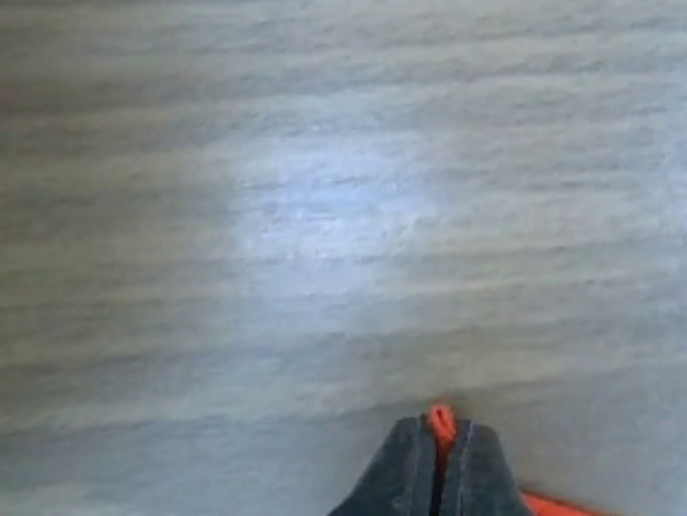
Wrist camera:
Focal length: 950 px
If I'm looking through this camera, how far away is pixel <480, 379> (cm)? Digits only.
15.3
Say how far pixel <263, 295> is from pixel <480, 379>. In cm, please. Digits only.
3.8
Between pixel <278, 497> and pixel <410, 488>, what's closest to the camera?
pixel <410, 488>
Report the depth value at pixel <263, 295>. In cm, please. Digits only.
15.7
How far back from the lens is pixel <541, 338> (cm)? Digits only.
15.0
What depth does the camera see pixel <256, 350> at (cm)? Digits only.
15.8
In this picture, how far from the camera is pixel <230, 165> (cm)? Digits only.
15.6
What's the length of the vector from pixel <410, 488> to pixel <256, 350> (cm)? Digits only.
5.5
